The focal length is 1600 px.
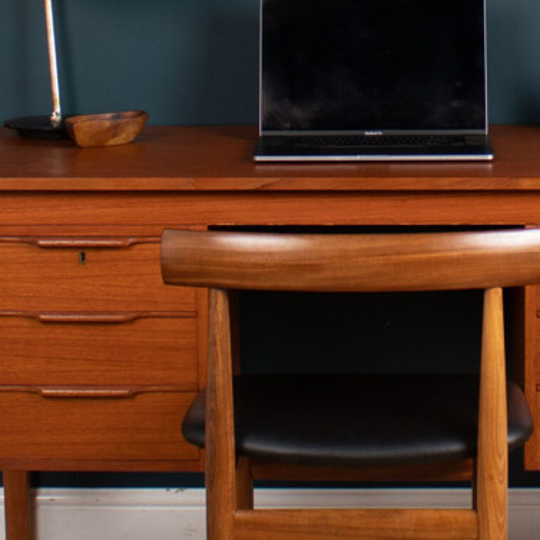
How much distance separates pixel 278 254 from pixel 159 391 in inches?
24.2

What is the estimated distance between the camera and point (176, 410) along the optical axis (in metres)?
2.60

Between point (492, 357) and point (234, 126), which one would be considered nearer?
point (492, 357)

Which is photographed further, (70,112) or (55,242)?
(70,112)

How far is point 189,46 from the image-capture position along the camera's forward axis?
300 cm

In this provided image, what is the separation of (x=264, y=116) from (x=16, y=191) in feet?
1.57

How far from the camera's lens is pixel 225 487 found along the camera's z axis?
2220mm

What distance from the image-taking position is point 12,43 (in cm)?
302

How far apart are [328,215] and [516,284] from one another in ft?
1.72

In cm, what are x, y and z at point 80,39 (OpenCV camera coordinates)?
(-35, -43, 301)

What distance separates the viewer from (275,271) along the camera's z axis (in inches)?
81.0

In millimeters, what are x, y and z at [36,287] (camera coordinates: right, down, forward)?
(-372, 28, 2580)

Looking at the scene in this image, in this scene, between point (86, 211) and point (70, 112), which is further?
point (70, 112)

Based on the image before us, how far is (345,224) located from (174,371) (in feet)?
1.21

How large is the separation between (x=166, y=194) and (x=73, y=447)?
444mm

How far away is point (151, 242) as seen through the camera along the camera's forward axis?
2557 mm

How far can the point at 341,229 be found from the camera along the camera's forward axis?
285 cm

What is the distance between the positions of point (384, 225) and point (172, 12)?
0.70 meters

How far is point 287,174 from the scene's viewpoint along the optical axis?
253cm

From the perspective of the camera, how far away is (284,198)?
2519 millimetres

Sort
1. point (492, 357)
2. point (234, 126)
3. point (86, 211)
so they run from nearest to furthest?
point (492, 357) < point (86, 211) < point (234, 126)

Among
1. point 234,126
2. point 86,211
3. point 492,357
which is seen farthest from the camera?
point 234,126

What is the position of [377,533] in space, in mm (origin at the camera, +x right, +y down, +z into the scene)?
(150, 369, 2226)
